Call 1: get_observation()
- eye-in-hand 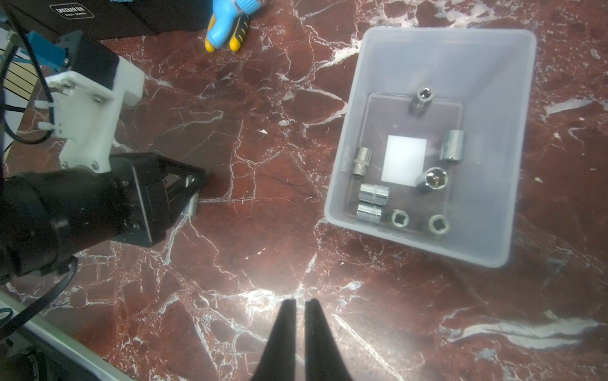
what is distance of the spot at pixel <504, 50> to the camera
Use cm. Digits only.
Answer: 15.1
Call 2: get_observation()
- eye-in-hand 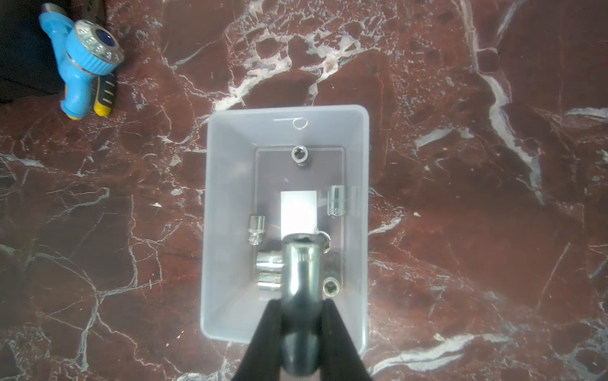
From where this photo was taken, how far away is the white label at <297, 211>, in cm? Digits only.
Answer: 21.0
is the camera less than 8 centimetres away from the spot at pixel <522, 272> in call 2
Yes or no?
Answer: No.
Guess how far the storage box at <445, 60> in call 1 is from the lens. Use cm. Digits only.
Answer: 17.1
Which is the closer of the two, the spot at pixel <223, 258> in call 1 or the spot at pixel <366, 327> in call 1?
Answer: spot at pixel <366, 327> in call 1
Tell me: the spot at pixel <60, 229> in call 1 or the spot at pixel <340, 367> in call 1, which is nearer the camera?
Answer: spot at pixel <340, 367> in call 1
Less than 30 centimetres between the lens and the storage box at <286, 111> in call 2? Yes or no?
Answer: Yes.
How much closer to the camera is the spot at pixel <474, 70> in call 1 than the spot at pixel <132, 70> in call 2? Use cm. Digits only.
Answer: 7.3
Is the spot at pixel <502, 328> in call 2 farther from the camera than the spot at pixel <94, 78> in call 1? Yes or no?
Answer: Yes.
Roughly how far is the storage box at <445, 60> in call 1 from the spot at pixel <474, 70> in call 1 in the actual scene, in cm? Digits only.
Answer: 2.6
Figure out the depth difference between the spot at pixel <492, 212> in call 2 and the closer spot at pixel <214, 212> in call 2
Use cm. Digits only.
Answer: 3.2
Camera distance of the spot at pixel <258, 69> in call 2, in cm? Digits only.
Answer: 22.4
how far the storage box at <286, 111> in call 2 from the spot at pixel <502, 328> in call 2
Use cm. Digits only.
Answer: 24.4
